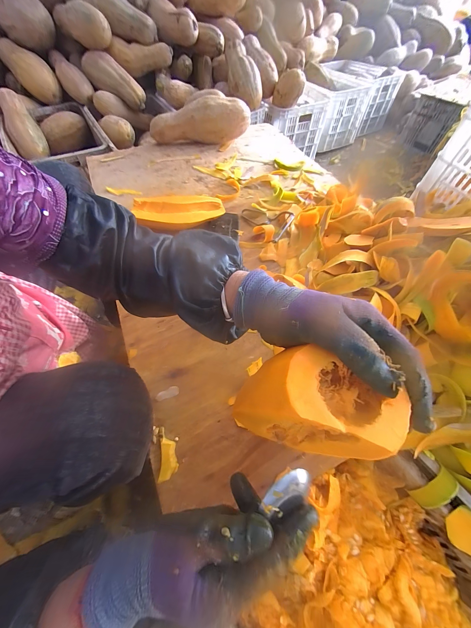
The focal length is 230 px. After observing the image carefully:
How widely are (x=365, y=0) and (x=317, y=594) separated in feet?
8.349

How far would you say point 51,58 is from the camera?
0.954 m

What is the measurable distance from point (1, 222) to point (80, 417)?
17.2 centimetres

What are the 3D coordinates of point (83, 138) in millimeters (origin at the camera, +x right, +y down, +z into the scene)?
(-689, -796, 1023)

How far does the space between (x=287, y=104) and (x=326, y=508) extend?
1.400 m

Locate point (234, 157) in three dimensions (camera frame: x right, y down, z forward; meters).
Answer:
(-0.005, -0.562, 0.810)

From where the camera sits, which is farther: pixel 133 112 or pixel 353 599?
pixel 133 112

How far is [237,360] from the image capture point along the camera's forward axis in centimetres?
43.4

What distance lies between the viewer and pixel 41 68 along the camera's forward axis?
3.131ft

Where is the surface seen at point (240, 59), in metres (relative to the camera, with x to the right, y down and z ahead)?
(0.021, -1.037, 0.921)

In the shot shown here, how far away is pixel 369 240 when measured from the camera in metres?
0.486

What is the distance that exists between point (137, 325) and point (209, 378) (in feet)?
0.628

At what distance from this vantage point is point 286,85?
3.149ft

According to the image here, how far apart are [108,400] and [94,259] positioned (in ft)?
0.462

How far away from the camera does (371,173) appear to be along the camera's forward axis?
1.300 meters

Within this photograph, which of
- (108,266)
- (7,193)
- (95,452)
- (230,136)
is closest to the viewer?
(7,193)

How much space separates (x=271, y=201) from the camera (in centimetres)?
68.6

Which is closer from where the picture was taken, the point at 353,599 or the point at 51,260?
the point at 51,260

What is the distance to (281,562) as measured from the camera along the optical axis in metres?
0.159

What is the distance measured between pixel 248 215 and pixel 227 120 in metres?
0.378

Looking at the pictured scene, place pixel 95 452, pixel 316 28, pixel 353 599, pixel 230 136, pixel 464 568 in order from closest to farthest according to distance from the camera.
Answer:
pixel 95 452 → pixel 353 599 → pixel 464 568 → pixel 230 136 → pixel 316 28

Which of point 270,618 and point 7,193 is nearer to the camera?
point 7,193

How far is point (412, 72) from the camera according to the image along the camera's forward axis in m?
1.406
